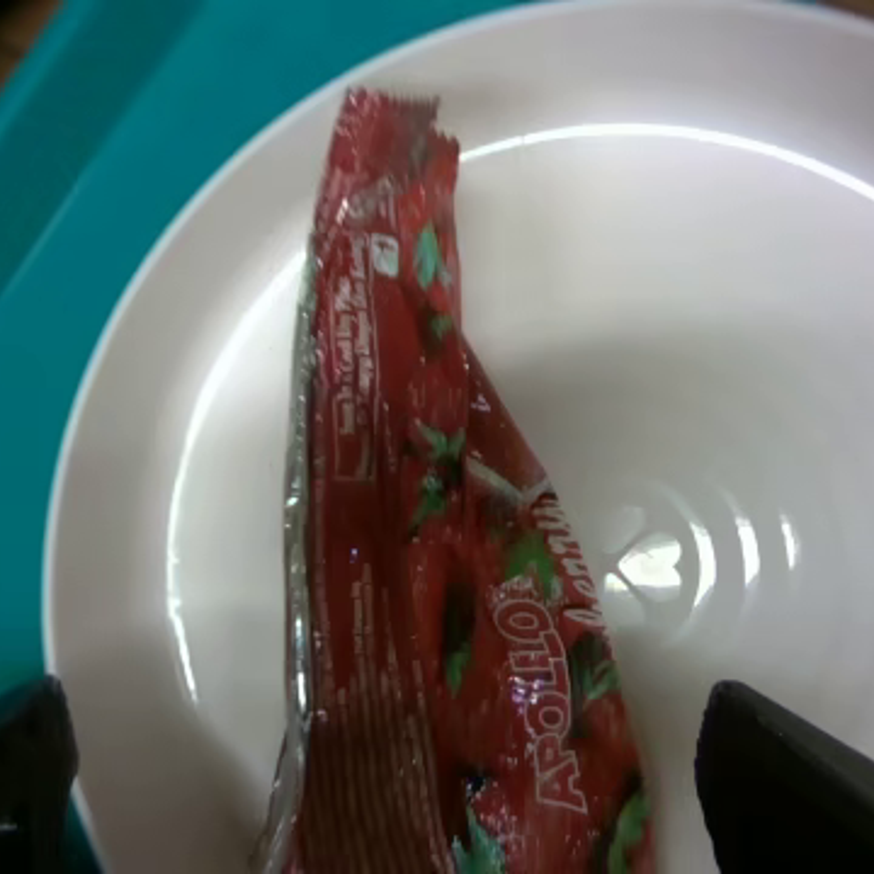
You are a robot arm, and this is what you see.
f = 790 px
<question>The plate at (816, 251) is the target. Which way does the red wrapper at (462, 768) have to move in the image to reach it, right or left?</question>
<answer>right</answer>
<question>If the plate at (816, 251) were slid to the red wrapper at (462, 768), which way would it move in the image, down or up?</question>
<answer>down</answer>
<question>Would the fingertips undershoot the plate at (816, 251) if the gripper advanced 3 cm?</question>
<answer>yes</answer>
